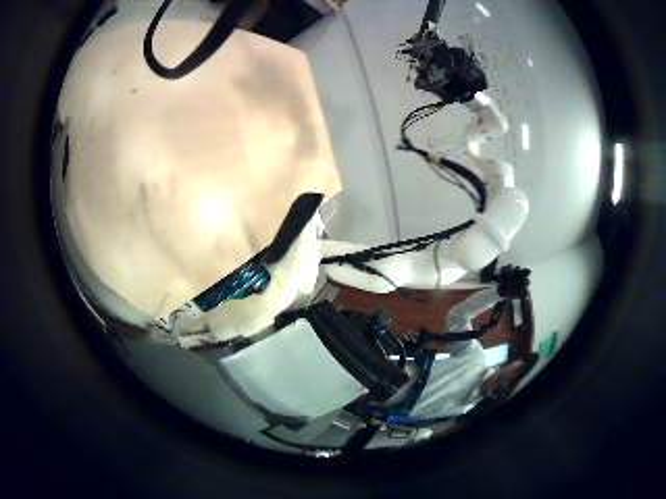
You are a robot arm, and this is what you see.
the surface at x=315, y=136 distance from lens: 70 cm
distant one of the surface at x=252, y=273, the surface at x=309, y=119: the surface at x=309, y=119
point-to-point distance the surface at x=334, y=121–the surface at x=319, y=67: 49 cm
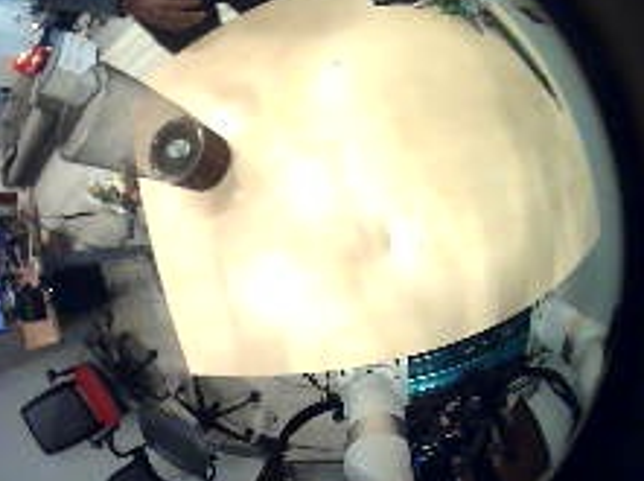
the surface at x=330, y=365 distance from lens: 36 cm
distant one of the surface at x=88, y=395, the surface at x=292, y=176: the surface at x=88, y=395
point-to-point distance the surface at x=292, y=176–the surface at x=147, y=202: 33 cm
